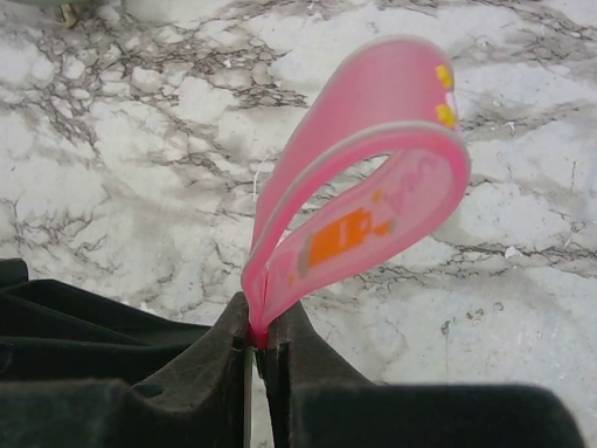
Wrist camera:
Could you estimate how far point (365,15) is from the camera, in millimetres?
386
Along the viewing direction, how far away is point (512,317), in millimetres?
293
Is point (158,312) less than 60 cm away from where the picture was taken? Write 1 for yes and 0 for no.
1
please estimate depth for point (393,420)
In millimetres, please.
32
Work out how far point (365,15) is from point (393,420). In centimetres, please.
40.2
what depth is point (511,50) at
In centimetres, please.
34.3
